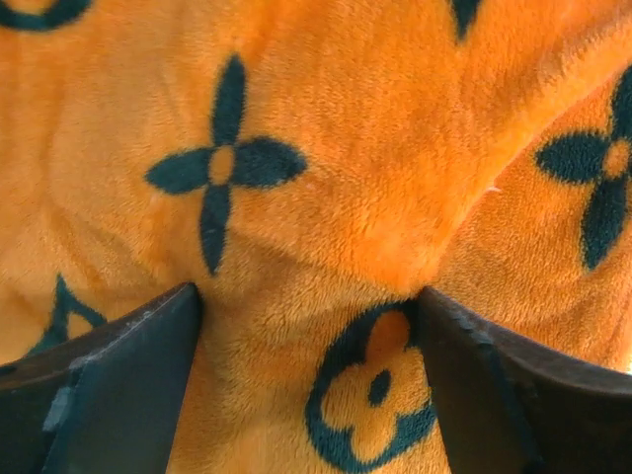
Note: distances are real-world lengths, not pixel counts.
Input: Between pixel x=378, y=216 and pixel x=402, y=278, how far is it? Tell me briefly.
Output: Going straight from pixel x=402, y=278 to pixel x=378, y=216 covers 2.1 cm.
Input: What distance separates pixel x=34, y=101 from the camera? Tell me briefly.
Output: Pixel x=34, y=101 has a depth from the camera of 13.9 cm.
Input: Depth-wise, pixel x=515, y=349 or pixel x=378, y=216: which comes first? Use a full sentence.
Output: Between pixel x=515, y=349 and pixel x=378, y=216, the lens is nearest to pixel x=515, y=349.
Input: Tell me the distance from the viewpoint to pixel x=22, y=79. Tell me briefly.
Output: Pixel x=22, y=79 lies at roughly 13.7 cm from the camera.
Input: Of pixel x=119, y=389 and pixel x=402, y=278, which lies nearer to the camera? Use a full sentence.
Output: Checking pixel x=119, y=389 against pixel x=402, y=278, the one with less depth is pixel x=119, y=389.
